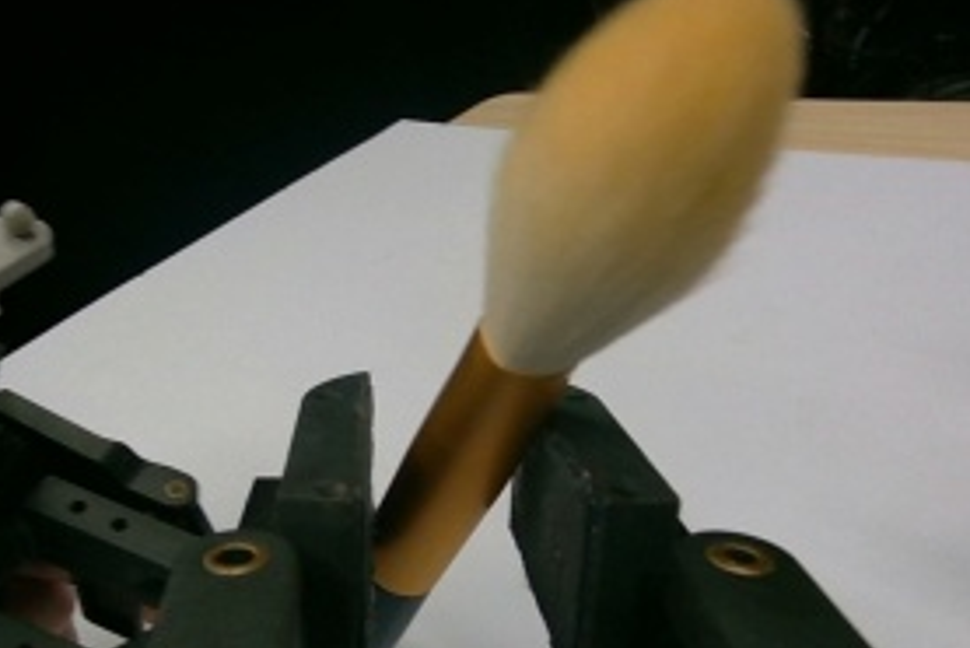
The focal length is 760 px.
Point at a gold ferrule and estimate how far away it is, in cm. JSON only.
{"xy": [492, 404], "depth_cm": 8.7}
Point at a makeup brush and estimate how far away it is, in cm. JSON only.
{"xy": [642, 145], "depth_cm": 6.0}
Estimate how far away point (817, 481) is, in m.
0.22
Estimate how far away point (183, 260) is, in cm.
52.2
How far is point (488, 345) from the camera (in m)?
0.09
